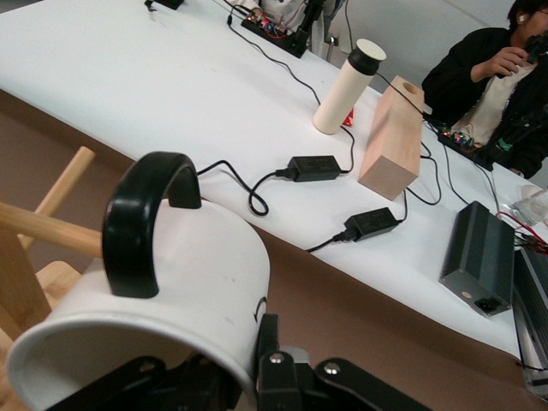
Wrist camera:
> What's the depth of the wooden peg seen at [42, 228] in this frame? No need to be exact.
Roughly 124 millimetres.
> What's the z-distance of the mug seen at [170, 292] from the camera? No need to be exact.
Roughly 114 millimetres.
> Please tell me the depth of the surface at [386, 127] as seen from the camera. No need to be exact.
Roughly 769 millimetres.
